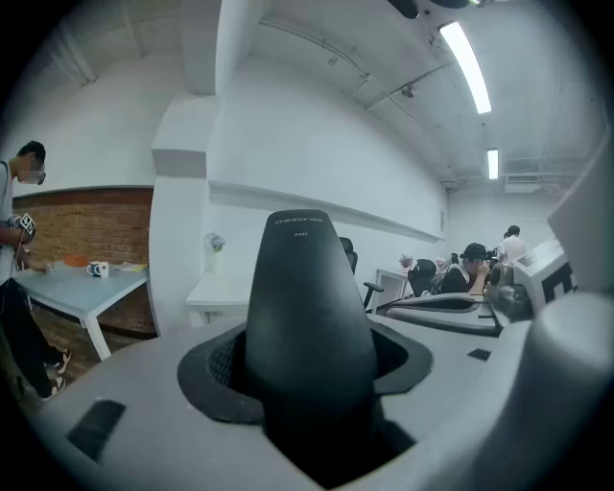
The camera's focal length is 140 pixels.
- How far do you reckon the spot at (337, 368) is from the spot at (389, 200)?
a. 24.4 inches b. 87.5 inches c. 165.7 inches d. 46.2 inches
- b.
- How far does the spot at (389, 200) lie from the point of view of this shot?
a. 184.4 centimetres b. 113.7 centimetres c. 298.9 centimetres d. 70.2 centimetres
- a.
